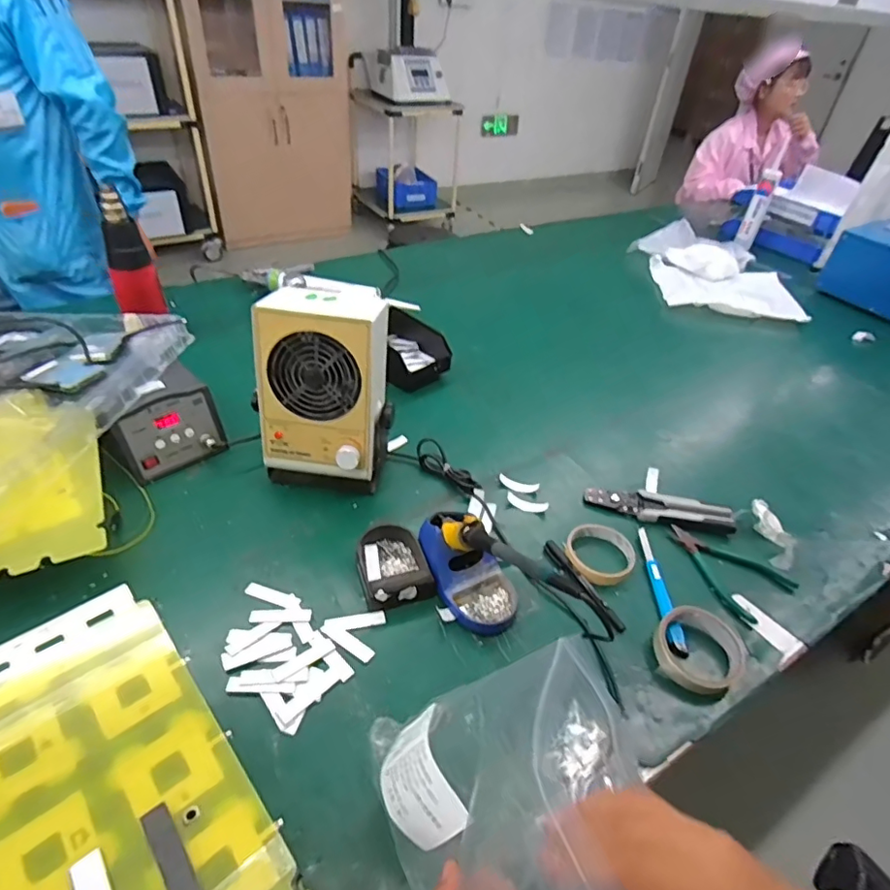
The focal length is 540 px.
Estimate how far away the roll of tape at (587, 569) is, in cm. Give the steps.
Edges: (565, 554), (636, 554)
True size across the view ~ 8.9 cm
Apparent size = 636 - 565 = 71 px
Distance = focal length * true size / apparent size = 540 * 8.9 / 71 = 67.7 cm
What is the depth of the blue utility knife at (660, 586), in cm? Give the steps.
Edges: (639, 528), (683, 658)
True size across the view ~ 16.6 cm
Apparent size = sqrt((683 - 639)**2 + (658 - 528)**2) = 137 px
Distance = focal length * true size / apparent size = 540 * 16.6 / 137 = 65.4 cm
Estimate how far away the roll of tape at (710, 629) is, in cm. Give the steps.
Edges: (656, 627), (743, 674)
True size across the view ~ 10.6 cm
Apparent size = sqrt((743 - 656)**2 + (674 - 627)**2) = 99 px
Distance = focal length * true size / apparent size = 540 * 10.6 / 99 = 57.8 cm
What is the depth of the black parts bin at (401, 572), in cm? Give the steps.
Edges: (382, 524), (403, 604)
True size across the view ~ 9.7 cm
Apparent size = sqrt((403 - 382)**2 + (604 - 524)**2) = 83 px
Distance = focal length * true size / apparent size = 540 * 9.7 / 83 = 63.1 cm
